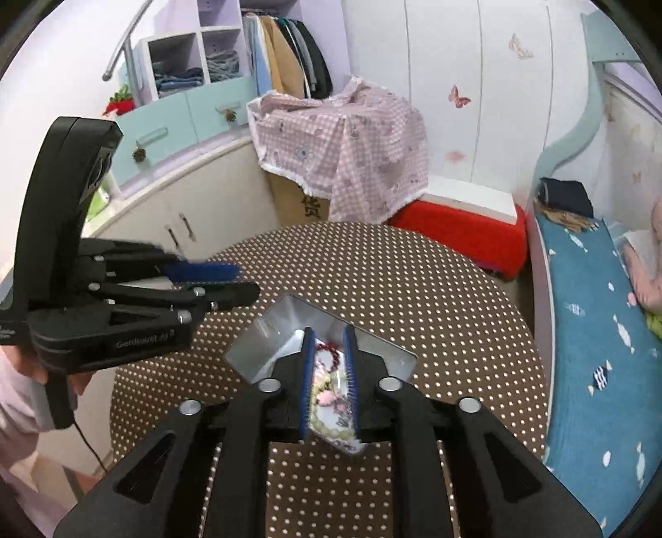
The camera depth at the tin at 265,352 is 10.2 inches.
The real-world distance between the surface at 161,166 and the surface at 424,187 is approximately 48.4 inches.
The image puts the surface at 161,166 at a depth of 29.6 inches.
